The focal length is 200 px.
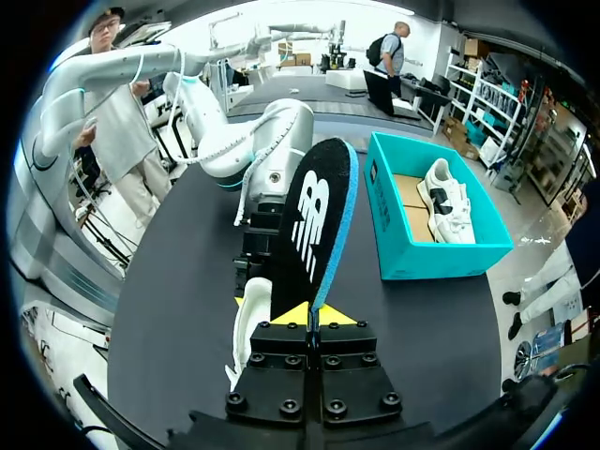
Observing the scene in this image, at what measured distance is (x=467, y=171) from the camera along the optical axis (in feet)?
1.39

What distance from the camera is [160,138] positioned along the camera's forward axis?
1650mm

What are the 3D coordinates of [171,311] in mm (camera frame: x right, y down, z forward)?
(-308, 174, 313)

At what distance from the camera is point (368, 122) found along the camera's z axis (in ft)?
3.14

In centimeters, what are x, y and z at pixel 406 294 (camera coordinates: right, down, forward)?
(18.7, 13.1, 35.7)

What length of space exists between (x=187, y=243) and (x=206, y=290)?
0.481ft

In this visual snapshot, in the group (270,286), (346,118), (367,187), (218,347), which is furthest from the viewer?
(346,118)

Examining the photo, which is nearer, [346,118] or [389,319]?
[389,319]

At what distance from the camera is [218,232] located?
1.447ft

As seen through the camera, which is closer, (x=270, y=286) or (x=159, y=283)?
(x=270, y=286)

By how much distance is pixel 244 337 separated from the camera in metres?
0.25

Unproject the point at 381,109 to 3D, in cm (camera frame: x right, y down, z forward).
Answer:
(42.3, -77.7, 103.8)

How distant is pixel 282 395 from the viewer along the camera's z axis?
0.05m

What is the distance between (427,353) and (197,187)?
0.76m

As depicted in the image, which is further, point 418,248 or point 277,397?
point 418,248

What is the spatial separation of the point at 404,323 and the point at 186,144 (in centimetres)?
312.3

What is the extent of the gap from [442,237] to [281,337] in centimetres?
46.3

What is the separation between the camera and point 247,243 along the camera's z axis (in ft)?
0.86

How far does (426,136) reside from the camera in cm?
96.9

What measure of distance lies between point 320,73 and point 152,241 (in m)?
3.70

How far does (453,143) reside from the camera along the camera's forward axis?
2.47m

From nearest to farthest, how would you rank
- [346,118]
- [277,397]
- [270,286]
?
[277,397] → [270,286] → [346,118]

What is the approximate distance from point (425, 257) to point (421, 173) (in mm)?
393
